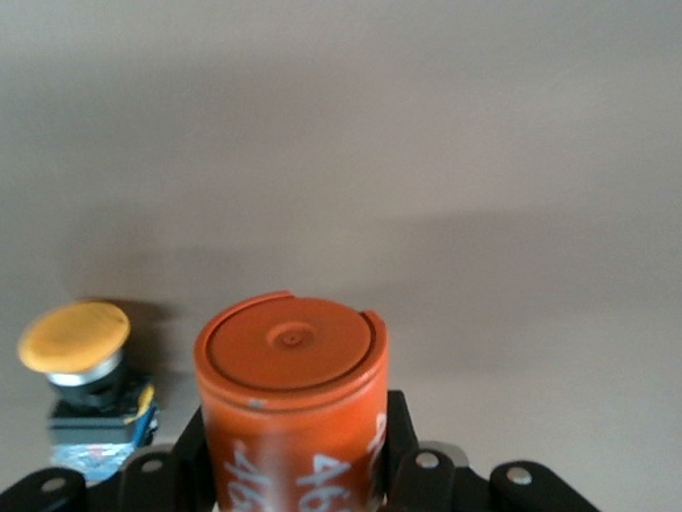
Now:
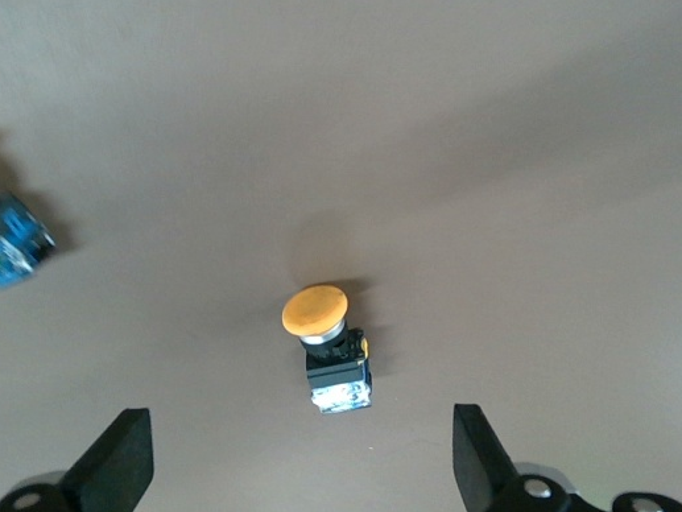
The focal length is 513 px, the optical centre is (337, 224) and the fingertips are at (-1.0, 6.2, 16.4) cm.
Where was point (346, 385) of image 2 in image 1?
[107, 447]
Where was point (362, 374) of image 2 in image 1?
[132, 434]
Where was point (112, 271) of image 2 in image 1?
out of view
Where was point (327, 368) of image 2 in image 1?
[81, 420]
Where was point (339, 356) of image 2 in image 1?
[96, 407]
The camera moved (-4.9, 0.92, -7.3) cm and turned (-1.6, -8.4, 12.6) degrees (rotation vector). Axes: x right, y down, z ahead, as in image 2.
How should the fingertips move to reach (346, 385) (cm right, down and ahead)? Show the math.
Match in image 1: (107, 447)
Lens distortion: small
Corrected for the turn = (107, 447) rotated by (1.6, 8.4, -12.6) degrees = (242, 455)
Disparity in x = 242 − 346 = -104 px
Pixels from centre = 242 − 337 = -95 px
Depth = (focal length × move right − pixels from centre × move ahead) / disparity = (513 × (-4.9) − (-95) × (-7.3)) / (-104) = (-2513.7 − 693.5) / (-104) = -3207.2 / (-104) = 30.8 cm
Right of the camera = (x − centre x) × depth / focal length = (346 − 337) × 30.8 / 513 = 0.5 cm
Down from the camera = (y − centre y) × depth / focal length = (385 − 224) × 30.8 / 513 = 9.7 cm
From the fingertips = (right, down, depth) − fingertips = (0.5, 9.7, 30.8) − (-1.0, 6.2, 16.4) = (1.5, 3.5, 14.4) cm
Between the fingers? no
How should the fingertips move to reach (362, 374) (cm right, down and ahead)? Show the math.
Match in image 1: (132, 434)
Lens distortion: small
Corrected for the turn = (132, 434) rotated by (1.6, 8.4, -12.6) degrees = (262, 439)
Disparity in x = 262 − 362 = -100 px
Pixels from centre = 262 − 337 = -75 px
Depth = (focal length × move right − pixels from centre × move ahead) / disparity = (513 × (-4.9) − (-75) × (-7.3)) / (-100) = (-2513.7 − 547.5) / (-100) = -3061.2 / (-100) = 30.6 cm
Right of the camera = (x − centre x) × depth / focal length = (362 − 337) × 30.6 / 513 = 1.5 cm
Down from the camera = (y − centre y) × depth / focal length = (374 − 224) × 30.6 / 513 = 8.9 cm
From the fingertips = (right, down, depth) − fingertips = (1.5, 8.9, 30.6) − (-1.0, 6.2, 16.4) = (2.5, 2.7, 14.2) cm
Between the fingers? no
